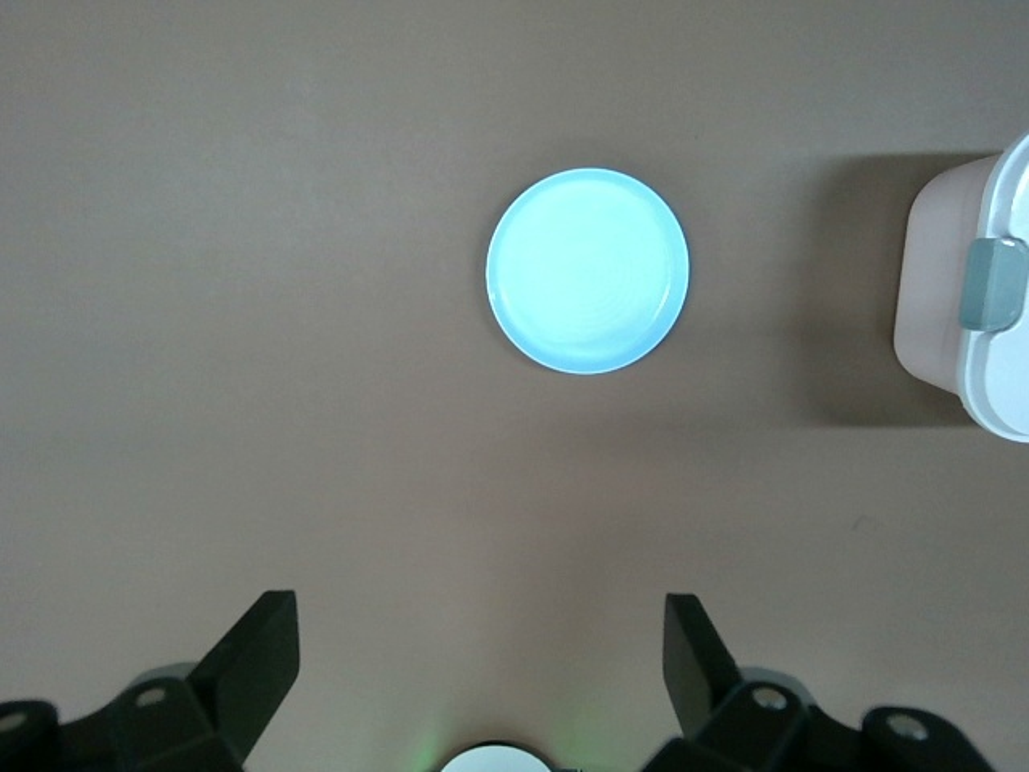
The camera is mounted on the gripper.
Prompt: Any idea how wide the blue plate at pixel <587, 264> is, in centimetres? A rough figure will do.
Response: 19

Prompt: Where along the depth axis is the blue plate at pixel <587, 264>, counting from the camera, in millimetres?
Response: 584

